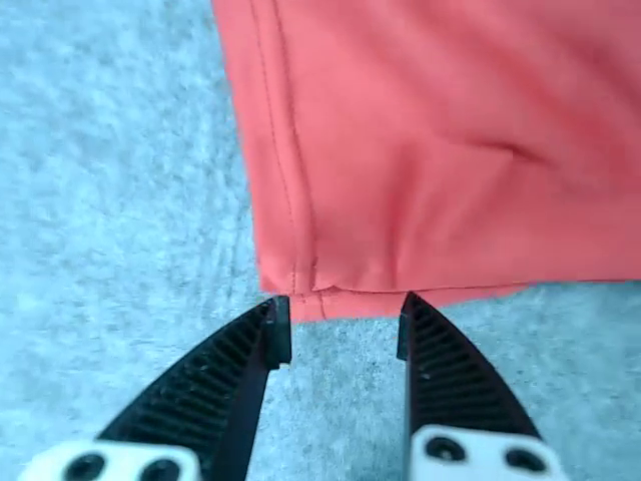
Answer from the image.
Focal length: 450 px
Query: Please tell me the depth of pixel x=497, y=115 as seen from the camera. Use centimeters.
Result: about 14.1 centimeters
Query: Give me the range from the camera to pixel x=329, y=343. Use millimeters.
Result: about 172 millimeters
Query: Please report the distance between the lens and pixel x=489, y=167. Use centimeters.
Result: about 14.7 centimeters
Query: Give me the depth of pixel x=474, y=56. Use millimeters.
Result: about 137 millimeters
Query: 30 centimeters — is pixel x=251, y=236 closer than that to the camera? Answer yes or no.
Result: yes
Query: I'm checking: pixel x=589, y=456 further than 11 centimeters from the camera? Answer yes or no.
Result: yes
